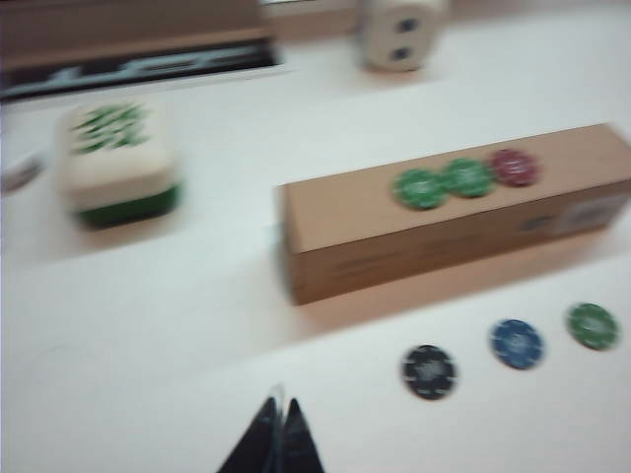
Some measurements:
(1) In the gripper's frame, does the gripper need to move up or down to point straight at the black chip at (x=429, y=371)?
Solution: down
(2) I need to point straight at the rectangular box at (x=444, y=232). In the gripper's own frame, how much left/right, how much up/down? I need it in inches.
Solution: 4 inches right, then 3 inches down
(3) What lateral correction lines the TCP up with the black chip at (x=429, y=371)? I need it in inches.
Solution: 3 inches right
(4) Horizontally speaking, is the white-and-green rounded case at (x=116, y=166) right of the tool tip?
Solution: nope
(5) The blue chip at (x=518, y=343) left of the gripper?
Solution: nope
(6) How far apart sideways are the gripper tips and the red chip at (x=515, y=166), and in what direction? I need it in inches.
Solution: 6 inches right
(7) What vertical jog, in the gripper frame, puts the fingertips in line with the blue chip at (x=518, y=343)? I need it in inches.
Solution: 6 inches down
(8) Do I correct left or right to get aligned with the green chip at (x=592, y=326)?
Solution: right
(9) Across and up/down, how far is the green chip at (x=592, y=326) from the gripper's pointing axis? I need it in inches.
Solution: 8 inches right, then 6 inches down
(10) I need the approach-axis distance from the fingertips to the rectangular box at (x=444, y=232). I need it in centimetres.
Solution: 22 centimetres
